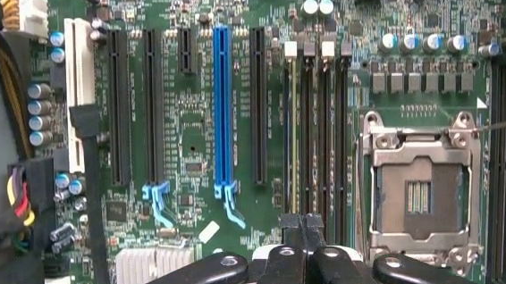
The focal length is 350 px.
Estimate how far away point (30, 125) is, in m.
0.20
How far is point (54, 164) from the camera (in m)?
0.21
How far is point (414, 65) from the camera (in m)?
0.21
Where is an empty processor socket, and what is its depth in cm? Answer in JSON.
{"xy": [421, 193], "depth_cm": 21.1}
